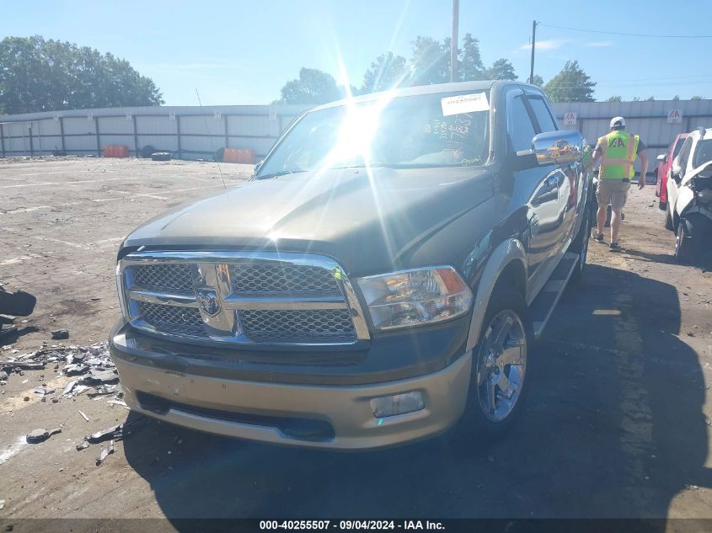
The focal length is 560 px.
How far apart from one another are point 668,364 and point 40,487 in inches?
169

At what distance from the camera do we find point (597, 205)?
8570mm

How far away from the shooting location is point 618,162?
845 cm

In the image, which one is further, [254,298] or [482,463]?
[482,463]

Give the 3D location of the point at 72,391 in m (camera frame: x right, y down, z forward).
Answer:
(-2.02, 0.89, 4.02)

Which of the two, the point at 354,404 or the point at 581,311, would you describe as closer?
the point at 354,404

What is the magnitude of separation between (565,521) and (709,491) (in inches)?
31.9

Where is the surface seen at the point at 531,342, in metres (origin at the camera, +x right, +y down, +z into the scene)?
(1.07, 0.46, 3.43)

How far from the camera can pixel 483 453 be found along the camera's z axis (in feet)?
10.0

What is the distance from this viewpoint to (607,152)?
8516 mm

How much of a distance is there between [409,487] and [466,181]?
1.66 meters

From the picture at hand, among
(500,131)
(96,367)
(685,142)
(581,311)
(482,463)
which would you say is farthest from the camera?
(685,142)

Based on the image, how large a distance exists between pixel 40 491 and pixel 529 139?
12.7ft

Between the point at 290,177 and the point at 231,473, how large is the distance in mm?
1880

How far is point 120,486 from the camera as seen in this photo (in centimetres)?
290

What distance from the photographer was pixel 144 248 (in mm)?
2799

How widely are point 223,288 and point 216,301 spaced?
0.08 m

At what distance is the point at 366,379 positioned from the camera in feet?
7.54

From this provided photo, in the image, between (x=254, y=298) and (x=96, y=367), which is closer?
(x=254, y=298)

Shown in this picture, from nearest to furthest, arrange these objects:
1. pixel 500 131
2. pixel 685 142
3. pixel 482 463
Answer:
pixel 482 463
pixel 500 131
pixel 685 142

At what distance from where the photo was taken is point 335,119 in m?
4.35

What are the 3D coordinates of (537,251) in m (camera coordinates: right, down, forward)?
(1.25, -0.10, 3.90)

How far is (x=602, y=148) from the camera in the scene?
28.3 feet
